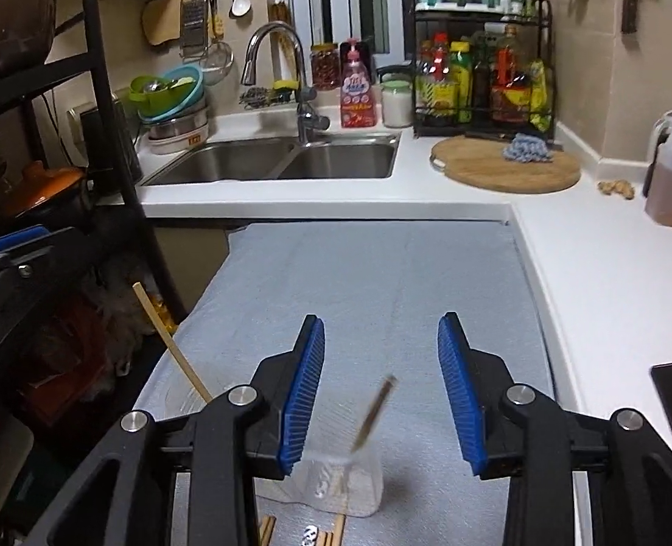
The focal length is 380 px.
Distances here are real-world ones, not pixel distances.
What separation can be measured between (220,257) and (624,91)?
3.112ft

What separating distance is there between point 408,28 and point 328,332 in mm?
1027

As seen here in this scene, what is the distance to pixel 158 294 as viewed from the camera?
92.3cm

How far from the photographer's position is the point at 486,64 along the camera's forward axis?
2.826 ft

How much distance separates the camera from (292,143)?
1.09 metres

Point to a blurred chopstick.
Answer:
(374, 412)

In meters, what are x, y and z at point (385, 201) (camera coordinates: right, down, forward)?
(0.090, -0.130, 0.667)

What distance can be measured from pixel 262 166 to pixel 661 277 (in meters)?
0.98

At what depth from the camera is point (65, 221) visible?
24.84 inches

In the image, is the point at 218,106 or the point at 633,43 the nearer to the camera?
the point at 633,43

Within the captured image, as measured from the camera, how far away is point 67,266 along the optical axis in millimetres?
620

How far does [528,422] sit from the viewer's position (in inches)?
2.78

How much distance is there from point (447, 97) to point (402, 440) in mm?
861

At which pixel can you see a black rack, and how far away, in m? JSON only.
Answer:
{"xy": [103, 75], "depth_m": 0.586}

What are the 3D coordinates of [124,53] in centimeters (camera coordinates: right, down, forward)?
(-78.2, -73.6, 99.9)

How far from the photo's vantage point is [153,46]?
3.609 feet

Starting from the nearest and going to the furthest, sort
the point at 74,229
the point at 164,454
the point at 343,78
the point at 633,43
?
the point at 164,454, the point at 633,43, the point at 74,229, the point at 343,78

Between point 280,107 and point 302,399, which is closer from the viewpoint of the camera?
point 302,399

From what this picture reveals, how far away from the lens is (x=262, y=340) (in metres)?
0.49
